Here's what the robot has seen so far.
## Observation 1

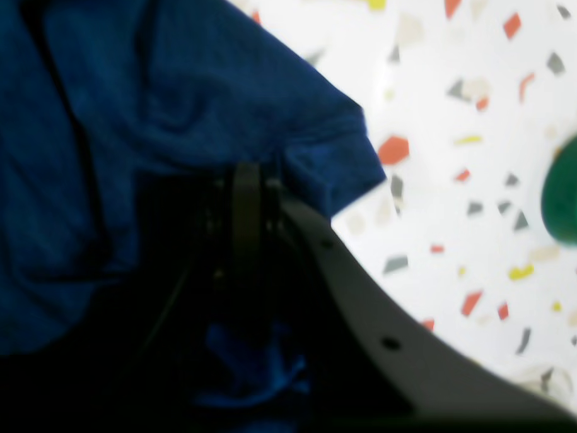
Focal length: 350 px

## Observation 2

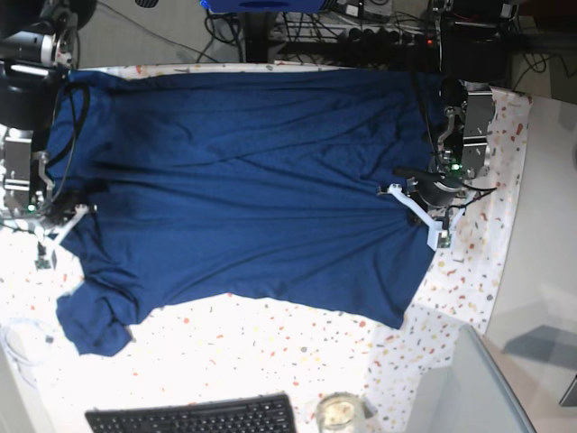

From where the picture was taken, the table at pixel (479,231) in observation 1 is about 15cm away.
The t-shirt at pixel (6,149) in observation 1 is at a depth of 8cm.
